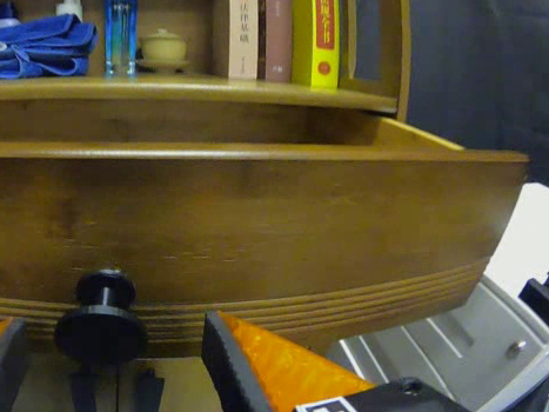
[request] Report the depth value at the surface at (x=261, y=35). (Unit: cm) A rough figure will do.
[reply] about 50 centimeters
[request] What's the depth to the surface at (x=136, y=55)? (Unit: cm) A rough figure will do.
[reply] about 57 centimeters
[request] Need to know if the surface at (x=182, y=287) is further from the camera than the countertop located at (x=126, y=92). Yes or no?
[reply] no
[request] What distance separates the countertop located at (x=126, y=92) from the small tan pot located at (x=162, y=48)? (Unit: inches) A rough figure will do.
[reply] about 12 inches
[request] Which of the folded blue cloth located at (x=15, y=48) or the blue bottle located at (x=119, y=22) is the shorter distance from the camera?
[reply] the folded blue cloth
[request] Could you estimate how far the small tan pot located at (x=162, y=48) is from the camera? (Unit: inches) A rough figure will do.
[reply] about 21 inches
